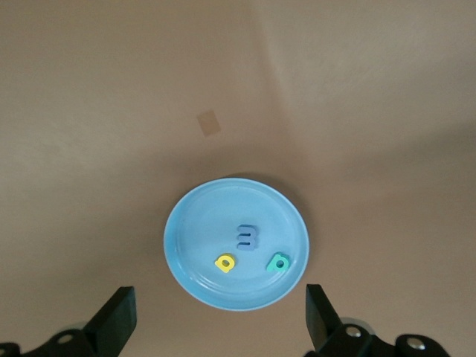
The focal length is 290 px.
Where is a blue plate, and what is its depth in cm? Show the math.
Pixel: (205, 219)
Edges: (164, 244), (308, 244)
Span in pixels = 308 - 164 = 144 px
Actual span ≈ 19.6 cm
Depth = focal length · actual span / span in pixels = 290 · 19.6 / 144 = 39.5 cm
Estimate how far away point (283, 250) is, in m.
0.41
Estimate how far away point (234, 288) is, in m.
0.43
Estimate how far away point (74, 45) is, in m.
0.36
